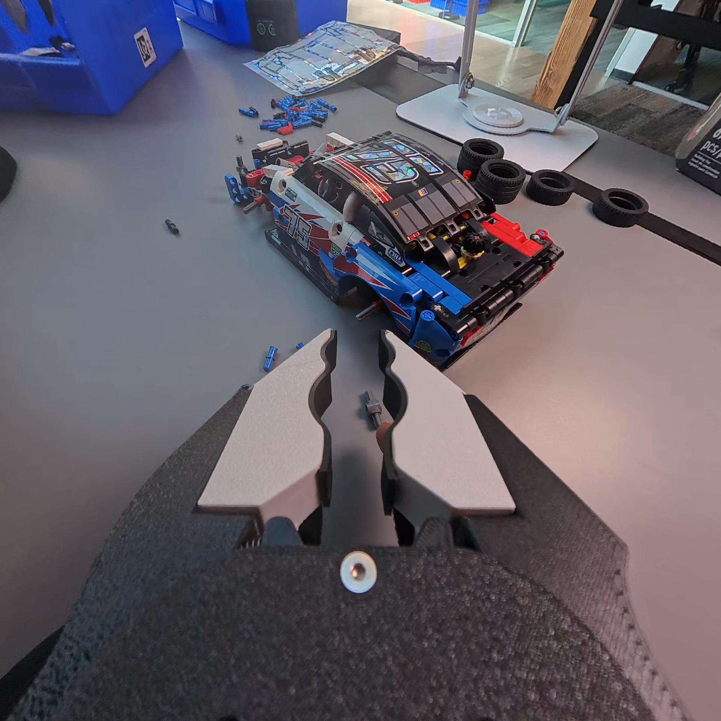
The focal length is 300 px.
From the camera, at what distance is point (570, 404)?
0.608 ft

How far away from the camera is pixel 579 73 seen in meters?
1.457

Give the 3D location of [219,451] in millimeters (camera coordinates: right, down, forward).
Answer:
(-35, 23, 75)

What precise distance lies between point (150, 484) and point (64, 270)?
0.832 feet

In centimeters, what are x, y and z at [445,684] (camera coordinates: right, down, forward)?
(1.1, 4.2, 3.9)

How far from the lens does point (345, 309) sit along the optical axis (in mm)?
218

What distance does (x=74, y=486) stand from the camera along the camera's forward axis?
15.0 centimetres

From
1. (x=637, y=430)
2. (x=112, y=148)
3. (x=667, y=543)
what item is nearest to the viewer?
(x=667, y=543)

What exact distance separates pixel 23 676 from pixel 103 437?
9.2 cm

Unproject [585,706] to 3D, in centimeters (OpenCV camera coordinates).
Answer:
(2.8, 4.3, 3.8)

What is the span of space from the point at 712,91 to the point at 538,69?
138.9 cm

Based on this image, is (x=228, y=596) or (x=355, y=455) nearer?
(x=228, y=596)

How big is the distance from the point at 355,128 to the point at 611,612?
0.460 metres

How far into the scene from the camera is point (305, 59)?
45.3 cm

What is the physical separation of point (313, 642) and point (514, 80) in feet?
11.589

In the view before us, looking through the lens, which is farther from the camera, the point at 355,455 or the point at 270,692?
the point at 355,455

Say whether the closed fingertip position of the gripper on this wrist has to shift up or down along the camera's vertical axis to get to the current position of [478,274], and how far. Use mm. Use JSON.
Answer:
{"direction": "up", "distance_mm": 35}

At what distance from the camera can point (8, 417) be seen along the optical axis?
16.6 centimetres

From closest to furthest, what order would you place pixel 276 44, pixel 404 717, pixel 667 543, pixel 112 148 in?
pixel 404 717 < pixel 667 543 < pixel 112 148 < pixel 276 44

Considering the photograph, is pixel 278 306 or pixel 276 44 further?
pixel 276 44

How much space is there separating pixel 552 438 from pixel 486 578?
0.154 meters

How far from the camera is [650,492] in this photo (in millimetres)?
160

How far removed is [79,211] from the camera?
10.33 inches

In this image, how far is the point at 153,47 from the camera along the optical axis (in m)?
0.405

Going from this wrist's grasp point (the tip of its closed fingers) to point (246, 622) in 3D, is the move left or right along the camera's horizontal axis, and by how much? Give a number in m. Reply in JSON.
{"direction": "left", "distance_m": 0.017}

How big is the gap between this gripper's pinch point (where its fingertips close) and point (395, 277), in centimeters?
4.2

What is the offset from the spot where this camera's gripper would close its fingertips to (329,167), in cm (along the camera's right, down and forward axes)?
(-1.9, -10.4, 3.3)
